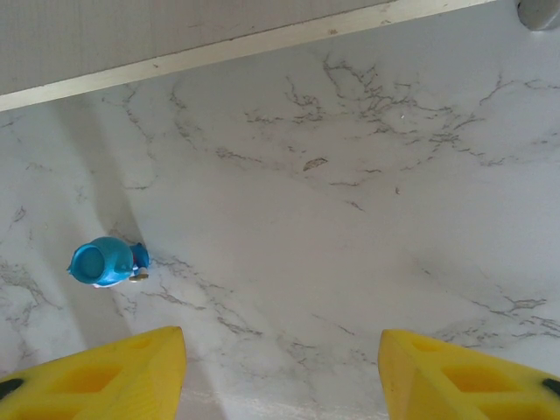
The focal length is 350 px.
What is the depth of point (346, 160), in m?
0.20
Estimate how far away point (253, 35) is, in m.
0.15
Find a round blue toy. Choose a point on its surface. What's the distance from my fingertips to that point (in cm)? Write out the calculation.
Where the fingertips would meet: at (282, 345), depth ≈ 9.3 cm
Round blue toy: at (106, 262), depth ≈ 18.4 cm
Ahead = object depth - fingertip depth = 18.4 - 9.3 = 9.1 cm
Right of the fingertips ≈ -9.4 cm
Down from the fingertips ≈ -1.0 cm
Total distance = √(ahead² + right² + down²) = √(9.1² + (-9.4)² + (-1.0)²) = 13.1 cm
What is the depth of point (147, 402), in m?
0.07
